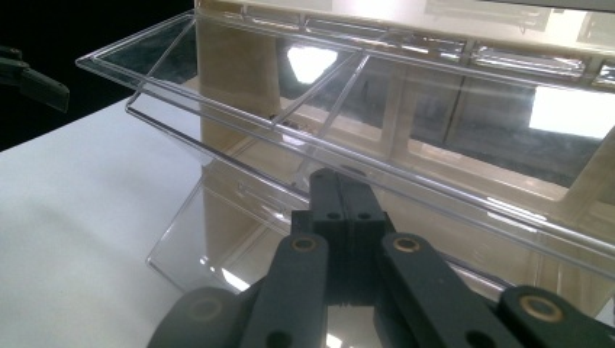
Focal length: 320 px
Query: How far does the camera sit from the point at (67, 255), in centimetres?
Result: 35.2
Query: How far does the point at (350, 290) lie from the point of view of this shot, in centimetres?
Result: 8.4
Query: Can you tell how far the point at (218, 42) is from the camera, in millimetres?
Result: 223
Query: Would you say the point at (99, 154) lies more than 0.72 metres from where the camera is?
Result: Nope.
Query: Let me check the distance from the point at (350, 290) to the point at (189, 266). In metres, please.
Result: 0.297
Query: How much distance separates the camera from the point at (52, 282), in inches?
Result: 12.9
